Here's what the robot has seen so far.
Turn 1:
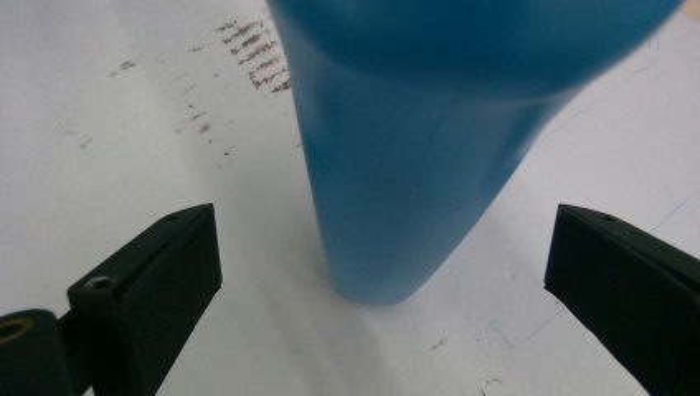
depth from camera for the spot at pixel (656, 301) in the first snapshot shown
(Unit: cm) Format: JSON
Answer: {"estimate_cm": 6.6}
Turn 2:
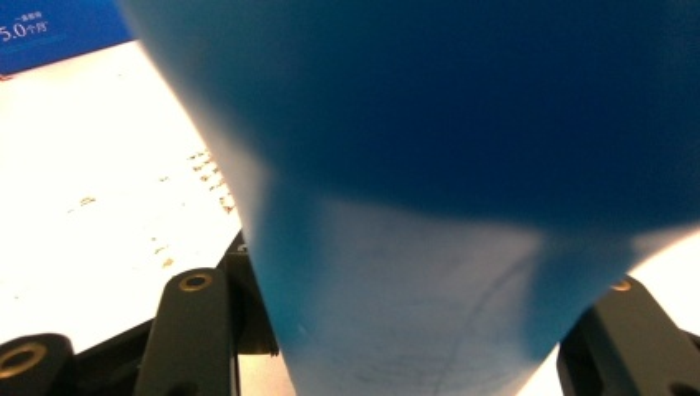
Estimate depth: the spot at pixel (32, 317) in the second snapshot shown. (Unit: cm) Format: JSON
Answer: {"estimate_cm": 16.7}
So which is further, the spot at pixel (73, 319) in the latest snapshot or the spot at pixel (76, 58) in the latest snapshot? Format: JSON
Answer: {"estimate": "spot at pixel (76, 58) in the latest snapshot"}
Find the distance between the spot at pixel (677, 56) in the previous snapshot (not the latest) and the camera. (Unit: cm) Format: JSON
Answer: {"estimate_cm": 23.6}
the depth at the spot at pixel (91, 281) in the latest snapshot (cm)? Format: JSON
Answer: {"estimate_cm": 17.9}
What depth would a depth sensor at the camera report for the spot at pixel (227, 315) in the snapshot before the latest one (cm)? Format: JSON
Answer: {"estimate_cm": 17.0}
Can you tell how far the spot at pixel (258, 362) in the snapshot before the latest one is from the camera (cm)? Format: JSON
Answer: {"estimate_cm": 16.3}
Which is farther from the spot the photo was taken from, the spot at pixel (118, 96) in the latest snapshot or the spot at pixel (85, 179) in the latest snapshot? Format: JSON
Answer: {"estimate": "spot at pixel (118, 96) in the latest snapshot"}
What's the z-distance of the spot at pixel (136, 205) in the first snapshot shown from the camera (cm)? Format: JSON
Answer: {"estimate_cm": 19.1}
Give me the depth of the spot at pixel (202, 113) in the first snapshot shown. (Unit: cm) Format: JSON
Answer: {"estimate_cm": 21.4}
